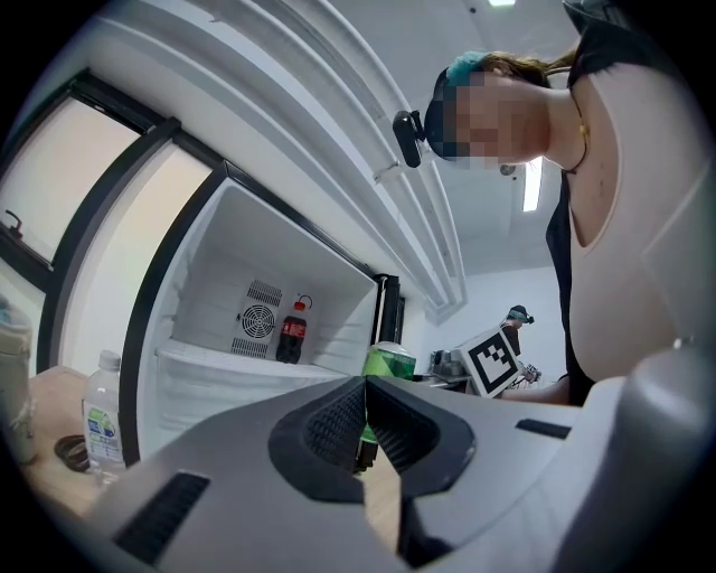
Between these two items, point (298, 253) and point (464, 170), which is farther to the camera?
point (464, 170)

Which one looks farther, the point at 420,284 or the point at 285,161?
the point at 420,284

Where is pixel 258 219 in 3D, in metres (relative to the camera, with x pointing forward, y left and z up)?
(0.235, 0.161, 0.108)

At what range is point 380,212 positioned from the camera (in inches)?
48.18

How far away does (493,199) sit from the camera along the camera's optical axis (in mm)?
1941

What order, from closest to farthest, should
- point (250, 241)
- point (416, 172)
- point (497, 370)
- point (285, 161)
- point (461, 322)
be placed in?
1. point (497, 370)
2. point (250, 241)
3. point (285, 161)
4. point (416, 172)
5. point (461, 322)

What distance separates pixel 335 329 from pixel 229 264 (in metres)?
0.310

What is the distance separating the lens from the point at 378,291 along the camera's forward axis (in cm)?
42.6

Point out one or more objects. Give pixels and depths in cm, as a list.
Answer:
- can (389, 362): 18.3 cm

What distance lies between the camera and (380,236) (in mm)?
1303

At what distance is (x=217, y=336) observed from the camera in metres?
0.296

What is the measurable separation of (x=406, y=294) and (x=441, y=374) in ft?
6.483

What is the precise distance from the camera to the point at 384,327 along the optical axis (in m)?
0.385

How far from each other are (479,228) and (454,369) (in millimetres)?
3302

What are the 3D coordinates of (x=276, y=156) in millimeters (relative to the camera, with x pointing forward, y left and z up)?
(639, 397, 632)

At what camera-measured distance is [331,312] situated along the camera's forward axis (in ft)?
1.561

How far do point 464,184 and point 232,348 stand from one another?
281.3 centimetres

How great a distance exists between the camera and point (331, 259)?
33.4 centimetres
